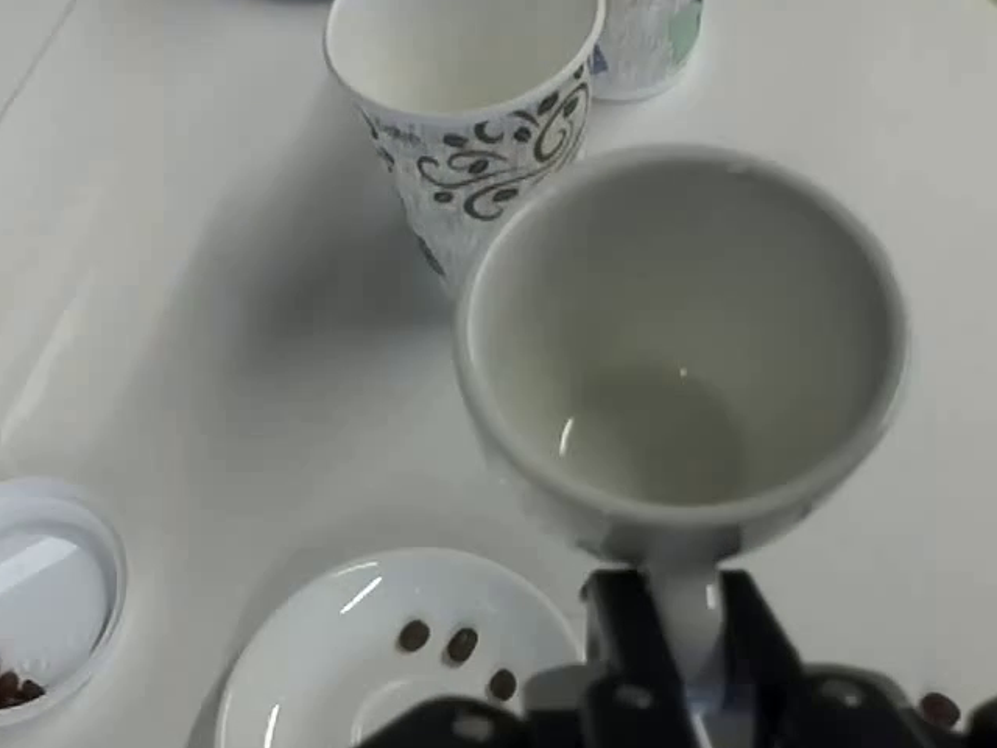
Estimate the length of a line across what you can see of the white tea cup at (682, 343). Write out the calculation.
Actual size ≈ 6.2 cm
Edges: (568, 534), (785, 172)
Size in the image = √((785 - 568)² + (534 - 172)²) = 422 px
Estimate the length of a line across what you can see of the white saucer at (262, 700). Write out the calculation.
Actual size ≈ 11.3 cm
Edges: (215, 723), (542, 593)
Size in the image = √((542 - 215)² + (723 - 593)²) = 352 px
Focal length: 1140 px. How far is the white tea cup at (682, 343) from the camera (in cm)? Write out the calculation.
Distance = focal length · actual size / size in the image = 1140 · 6.2 / 422 = 16.7 cm
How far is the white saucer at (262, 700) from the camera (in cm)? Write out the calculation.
Distance = focal length · actual size / size in the image = 1140 · 11.3 / 352 = 36.6 cm
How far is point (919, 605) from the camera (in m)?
0.365
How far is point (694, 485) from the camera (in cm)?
18.8
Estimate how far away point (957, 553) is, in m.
0.371
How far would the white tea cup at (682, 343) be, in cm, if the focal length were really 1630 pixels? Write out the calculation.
Distance = focal length · actual size / size in the image = 1630 · 6.2 / 422 = 23.9 cm
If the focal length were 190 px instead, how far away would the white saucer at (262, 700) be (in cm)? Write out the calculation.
Distance = focal length · actual size / size in the image = 190 · 11.3 / 352 = 6.1 cm
